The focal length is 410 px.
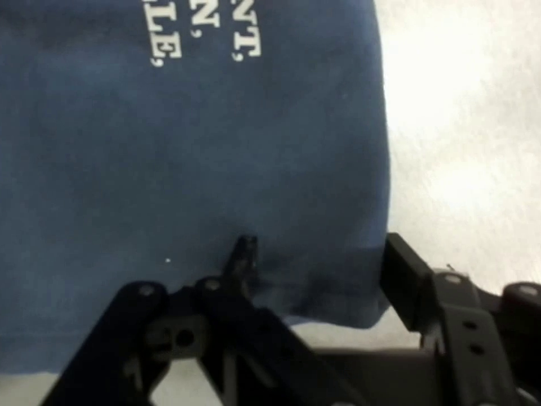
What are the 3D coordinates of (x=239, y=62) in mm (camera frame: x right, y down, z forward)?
(-10, -47, 138)

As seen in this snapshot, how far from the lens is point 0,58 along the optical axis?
128 millimetres

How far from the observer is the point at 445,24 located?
0.513 ft

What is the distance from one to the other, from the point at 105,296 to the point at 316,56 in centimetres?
11.4

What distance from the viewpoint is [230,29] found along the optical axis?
0.14 m

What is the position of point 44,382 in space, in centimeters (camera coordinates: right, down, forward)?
(-9.7, 7.7, 17.0)

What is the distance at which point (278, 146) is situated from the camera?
14.5 cm

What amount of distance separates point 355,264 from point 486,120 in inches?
3.05

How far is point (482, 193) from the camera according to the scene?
179 millimetres

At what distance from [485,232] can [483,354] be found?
10.8 cm

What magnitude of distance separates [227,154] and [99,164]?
4.4cm

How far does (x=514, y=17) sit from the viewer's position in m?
0.16

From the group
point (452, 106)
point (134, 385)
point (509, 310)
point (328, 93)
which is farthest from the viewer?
point (452, 106)

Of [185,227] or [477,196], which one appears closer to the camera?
[185,227]

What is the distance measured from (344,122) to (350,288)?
6.1 centimetres

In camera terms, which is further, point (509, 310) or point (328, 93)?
point (328, 93)

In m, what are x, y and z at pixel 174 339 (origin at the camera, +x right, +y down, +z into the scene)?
(-0.026, 0.037, 0.110)

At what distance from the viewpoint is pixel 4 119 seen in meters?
0.13

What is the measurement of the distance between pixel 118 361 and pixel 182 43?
99mm

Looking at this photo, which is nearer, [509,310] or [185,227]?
[509,310]

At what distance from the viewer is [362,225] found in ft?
0.50

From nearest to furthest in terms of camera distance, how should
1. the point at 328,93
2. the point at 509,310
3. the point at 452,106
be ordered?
the point at 509,310 < the point at 328,93 < the point at 452,106

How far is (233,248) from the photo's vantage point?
0.15 metres
